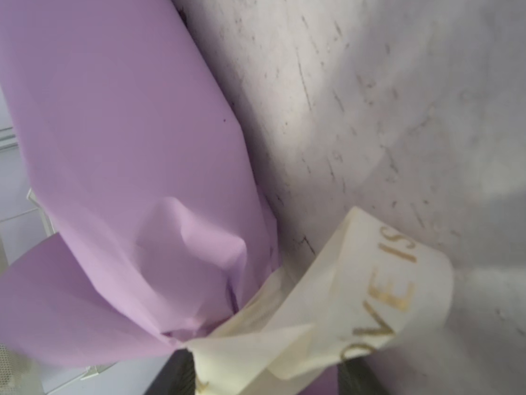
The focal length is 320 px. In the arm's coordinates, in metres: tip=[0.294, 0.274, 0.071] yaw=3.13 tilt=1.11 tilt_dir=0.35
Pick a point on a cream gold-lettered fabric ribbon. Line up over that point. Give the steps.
Cream gold-lettered fabric ribbon: at (376, 285)
Where the gripper would land: (389, 279)
Error right in the image: about 0.005 m (measured in the arm's xy plane; from this camera angle, the point appears left of the landing spot)
Error up in the image: about 0.022 m
Image right, in the arm's axes = (cos(yaw), sin(yaw)) = (cos(3.13), sin(3.13)) = (-1.000, 0.012)
Image up, in the arm's axes = (-sin(yaw), cos(yaw)) = (-0.012, -1.000)
Move = error right * image right + error up * image up = 0.005 * (-1.000, 0.012) + 0.022 * (-0.012, -1.000) = (-0.005, -0.022) m
New position = tip + move = (0.294, 0.274) + (-0.005, -0.022) = (0.289, 0.252) m
Length of the move = sqrt((-0.005)^2 + (-0.022)^2) = 0.023 m
Lined up already (within 0.02 m)? 0.023 >= 0.02, so no
